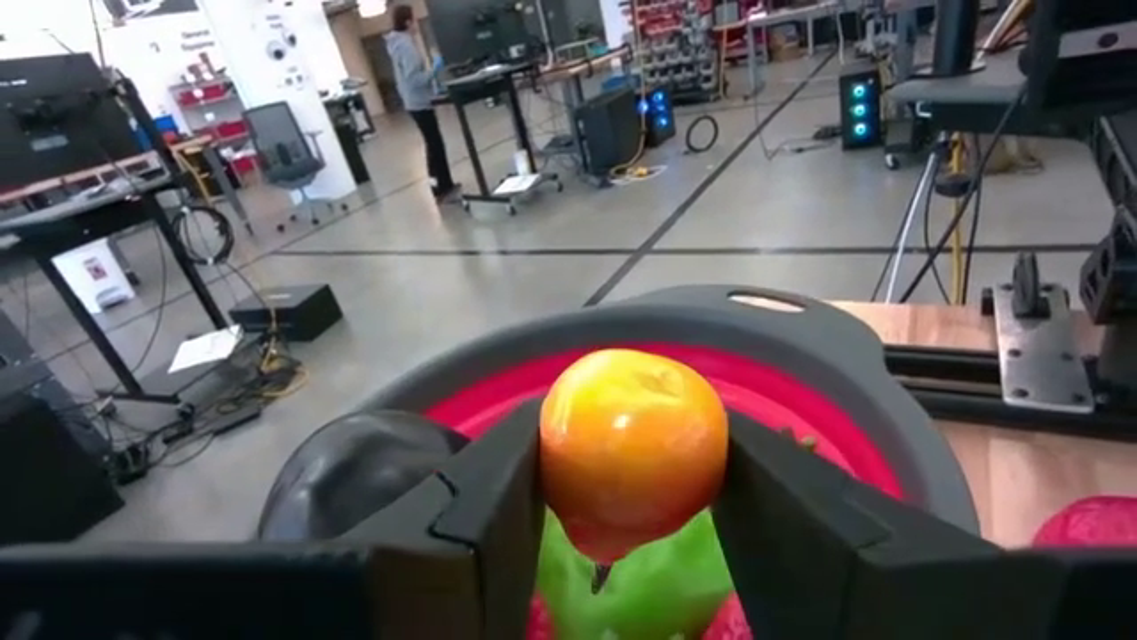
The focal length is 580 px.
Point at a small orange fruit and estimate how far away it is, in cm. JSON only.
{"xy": [633, 411], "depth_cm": 8.6}
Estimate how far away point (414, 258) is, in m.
3.750
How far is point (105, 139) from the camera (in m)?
2.295
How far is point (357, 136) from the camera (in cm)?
589.8
